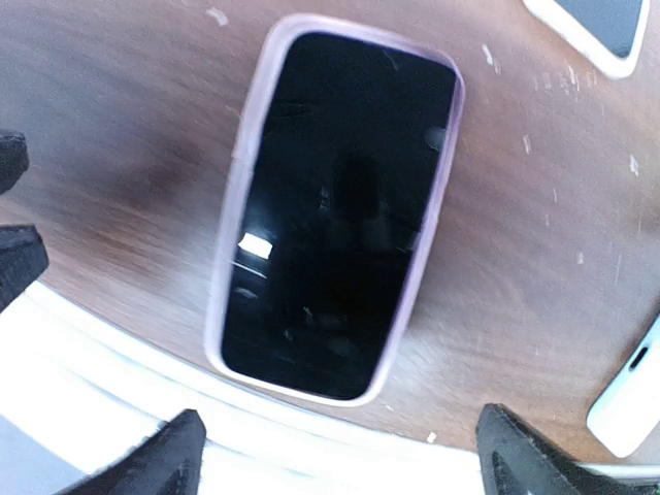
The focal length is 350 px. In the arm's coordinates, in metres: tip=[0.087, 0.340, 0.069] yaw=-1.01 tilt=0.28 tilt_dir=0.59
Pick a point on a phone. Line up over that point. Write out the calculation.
Phone: pixel (349, 126)
Going straight down, the gripper lands at: (341, 360)
Offset right in the image ≈ 0.005 m
Offset up in the image ≈ 0.094 m
Image right, in the arm's axes = (cos(yaw), sin(yaw)) = (cos(-1.01), sin(-1.01)) = (0.532, -0.847)
Image up, in the arm's axes = (-sin(yaw), cos(yaw)) = (0.847, 0.532)
Move = offset right × image right + offset up × image up = 0.005 × (0.532, -0.847) + 0.094 × (0.847, 0.532) = (0.082, 0.046) m
Goal = tip + move = (0.087, 0.340) + (0.082, 0.046) = (0.169, 0.386) m
Distance to move = √(0.082² + 0.046²) = 0.094 m
Lined up before the move (within 0.02 m)? 0.094 ≥ 0.02, so no
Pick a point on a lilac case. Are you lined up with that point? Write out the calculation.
Lilac case: pixel (292, 26)
Going straight down, the gripper lands at: (341, 360)
Offset right in the image ≈ -0.018 m
Offset up in the image ≈ 0.144 m
Image right, in the arm's axes = (cos(yaw), sin(yaw)) = (cos(-1.01), sin(-1.01)) = (0.532, -0.847)
Image up, in the arm's axes = (-sin(yaw), cos(yaw)) = (0.847, 0.532)
Move = offset right × image right + offset up × image up = -0.018 × (0.532, -0.847) + 0.144 × (0.847, 0.532) = (0.112, 0.092) m
Goal = tip + move = (0.087, 0.340) + (0.112, 0.092) = (0.199, 0.432) m
Distance to move = √(0.112² + 0.092²) = 0.145 m
Lined up (within 0.02 m)? 0.145 ≥ 0.02, so no
